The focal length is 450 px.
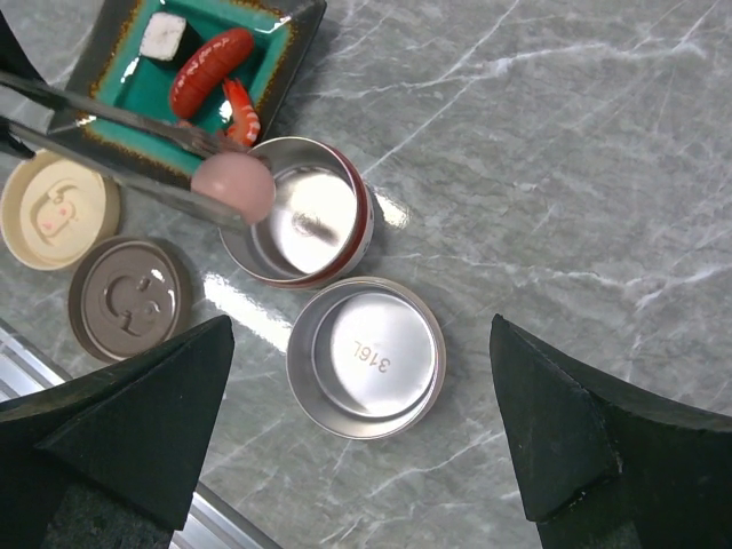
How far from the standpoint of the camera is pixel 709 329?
32.3 centimetres

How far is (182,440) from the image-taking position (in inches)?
4.39

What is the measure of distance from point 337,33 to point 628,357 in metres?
0.358

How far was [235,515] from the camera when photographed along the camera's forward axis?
0.377m

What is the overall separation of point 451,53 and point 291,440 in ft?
1.150

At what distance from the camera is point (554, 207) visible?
0.350 m

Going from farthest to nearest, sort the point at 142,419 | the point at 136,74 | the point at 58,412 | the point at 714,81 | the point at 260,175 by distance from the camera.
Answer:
the point at 136,74
the point at 714,81
the point at 260,175
the point at 142,419
the point at 58,412

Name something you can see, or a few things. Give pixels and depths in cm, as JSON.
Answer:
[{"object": "pale pink egg", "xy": [231, 187], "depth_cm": 26.5}, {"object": "teal tray", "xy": [132, 86], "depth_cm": 41.9}, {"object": "red-banded steel lunch box", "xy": [303, 211], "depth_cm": 38.0}]

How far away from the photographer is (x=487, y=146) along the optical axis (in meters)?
0.363

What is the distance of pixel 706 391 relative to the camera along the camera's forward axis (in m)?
0.320

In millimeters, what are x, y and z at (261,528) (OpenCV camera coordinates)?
(-94, 214, 371)

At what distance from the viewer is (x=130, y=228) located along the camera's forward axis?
1.372 feet

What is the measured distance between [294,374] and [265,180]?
14.0cm

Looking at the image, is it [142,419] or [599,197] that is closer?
[142,419]

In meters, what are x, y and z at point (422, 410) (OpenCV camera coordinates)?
(0.033, 0.095, 0.309)

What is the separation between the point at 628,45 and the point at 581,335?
231mm

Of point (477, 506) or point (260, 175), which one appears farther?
point (477, 506)

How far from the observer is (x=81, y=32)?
0.447 metres
